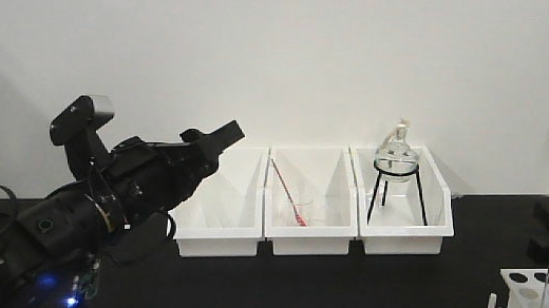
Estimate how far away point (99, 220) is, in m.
0.403
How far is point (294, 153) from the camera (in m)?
1.034
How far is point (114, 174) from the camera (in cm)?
42.3
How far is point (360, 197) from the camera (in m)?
0.869
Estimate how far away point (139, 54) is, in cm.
96.3
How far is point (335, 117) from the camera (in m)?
1.013
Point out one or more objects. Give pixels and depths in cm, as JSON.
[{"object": "glass alcohol lamp", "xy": [397, 161], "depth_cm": 93.6}, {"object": "black wire tripod stand", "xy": [415, 173], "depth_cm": 99.7}, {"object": "small beaker in bin", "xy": [305, 206], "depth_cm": 102.0}]
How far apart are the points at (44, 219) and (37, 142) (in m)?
0.741
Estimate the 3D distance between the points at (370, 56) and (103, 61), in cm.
49.6
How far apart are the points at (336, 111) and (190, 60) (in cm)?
29.0
